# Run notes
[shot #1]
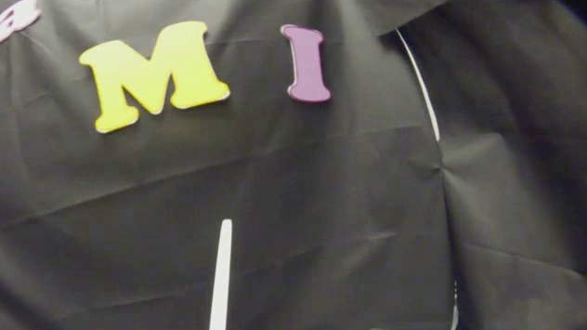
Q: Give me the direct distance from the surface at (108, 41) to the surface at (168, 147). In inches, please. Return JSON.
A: {"estimate_in": 18.0}
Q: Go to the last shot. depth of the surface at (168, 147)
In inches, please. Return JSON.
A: {"estimate_in": 31.5}
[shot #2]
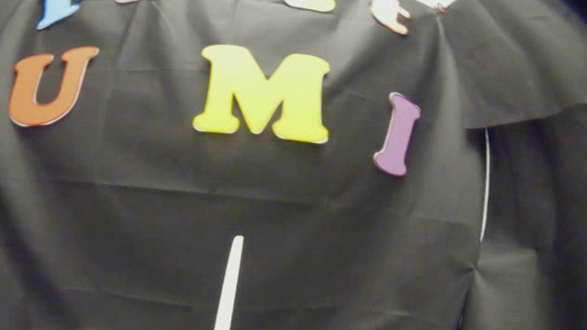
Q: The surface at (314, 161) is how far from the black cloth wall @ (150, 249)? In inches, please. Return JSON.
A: {"estimate_in": 23.0}
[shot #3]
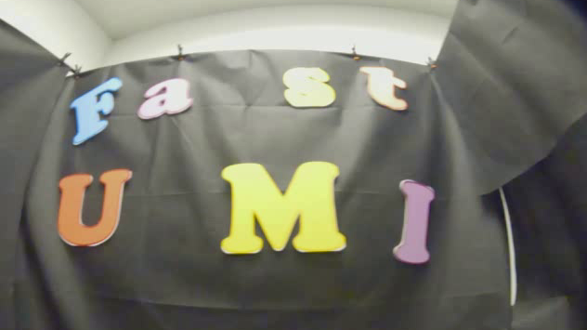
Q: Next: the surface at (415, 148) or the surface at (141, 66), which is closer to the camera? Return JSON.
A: {"estimate": "surface at (415, 148)"}
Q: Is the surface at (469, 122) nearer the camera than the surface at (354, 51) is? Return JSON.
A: {"estimate": true}
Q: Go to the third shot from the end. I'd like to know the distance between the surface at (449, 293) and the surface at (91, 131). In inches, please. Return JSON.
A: {"estimate_in": 59.0}
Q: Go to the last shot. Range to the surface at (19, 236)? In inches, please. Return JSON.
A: {"estimate_in": 29.8}
